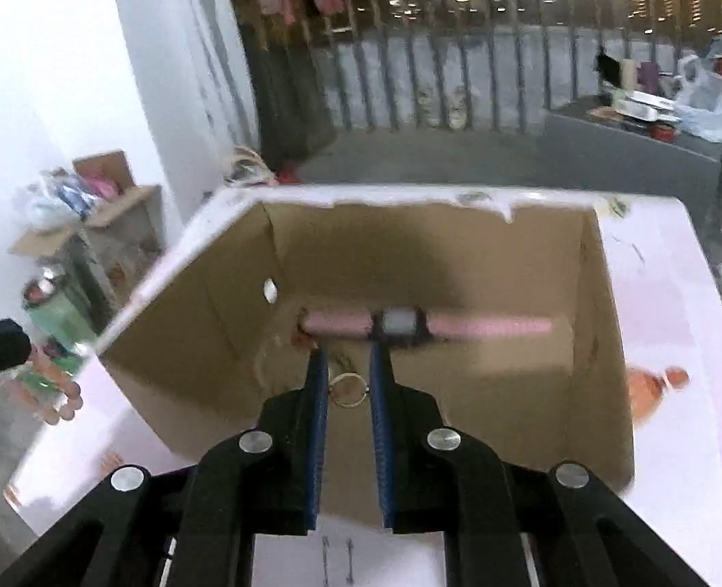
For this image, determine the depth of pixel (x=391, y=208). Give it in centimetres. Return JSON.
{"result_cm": 31.7}
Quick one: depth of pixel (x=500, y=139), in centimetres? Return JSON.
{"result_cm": 188.9}
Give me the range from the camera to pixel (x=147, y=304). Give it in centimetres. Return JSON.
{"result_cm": 25.5}
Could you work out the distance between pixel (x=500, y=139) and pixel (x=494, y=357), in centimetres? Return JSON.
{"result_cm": 186.5}
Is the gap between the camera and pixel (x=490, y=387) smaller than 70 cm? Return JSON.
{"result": true}
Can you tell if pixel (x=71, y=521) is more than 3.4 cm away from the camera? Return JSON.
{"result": true}
